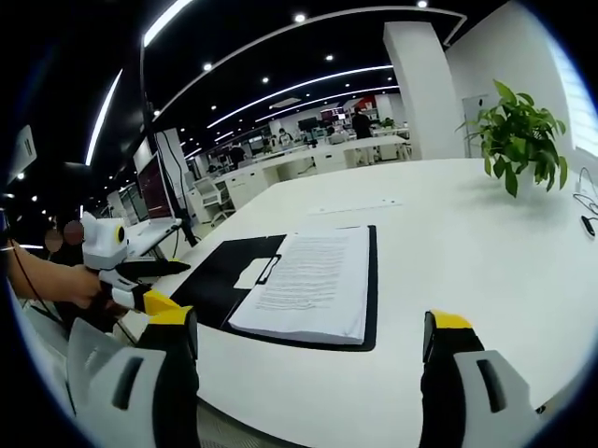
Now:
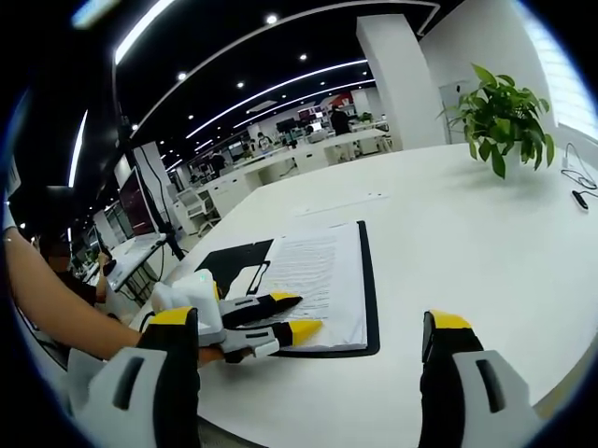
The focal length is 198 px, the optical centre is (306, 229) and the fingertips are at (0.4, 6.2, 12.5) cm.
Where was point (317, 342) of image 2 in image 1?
[318, 334]
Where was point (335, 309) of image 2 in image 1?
[339, 304]
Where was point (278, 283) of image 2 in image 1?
[287, 276]
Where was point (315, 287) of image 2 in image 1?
[321, 283]
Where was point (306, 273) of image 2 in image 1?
[315, 269]
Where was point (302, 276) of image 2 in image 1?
[310, 272]
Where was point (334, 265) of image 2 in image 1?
[342, 264]
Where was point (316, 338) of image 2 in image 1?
[317, 330]
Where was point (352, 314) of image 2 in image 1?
[353, 310]
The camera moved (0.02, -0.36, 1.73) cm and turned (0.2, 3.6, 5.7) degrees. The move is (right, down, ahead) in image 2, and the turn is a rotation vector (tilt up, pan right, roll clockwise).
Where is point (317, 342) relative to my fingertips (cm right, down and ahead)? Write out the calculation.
Match in image 1: (318, 334)
Lens distortion: too large to triangulate
Estimated depth ≈ 21.6 cm
Right of the camera ≈ 1.3 cm
Down from the camera ≈ 14.0 cm
Offset = (right, down, depth) − fingertips = (1.3, 14.0, 21.6) − (0.4, 6.2, 12.5) = (0.9, 7.8, 9.1) cm
Between the fingers? no
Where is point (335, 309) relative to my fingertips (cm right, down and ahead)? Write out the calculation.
Match in image 1: (339, 304)
Lens distortion: small
Without the rotation = (339, 304) rotated by (-0.2, -3.6, -5.7) degrees = (334, 301)
Parallax in y = 301 − 309 = -8 px, too small to triangulate
Estimated depth ≈ 25.3 cm
Right of the camera ≈ 4.0 cm
Down from the camera ≈ 11.0 cm
Offset = (right, down, depth) − fingertips = (4.0, 11.0, 25.3) − (0.4, 6.2, 12.5) = (3.6, 4.8, 12.8) cm
Between the fingers? no
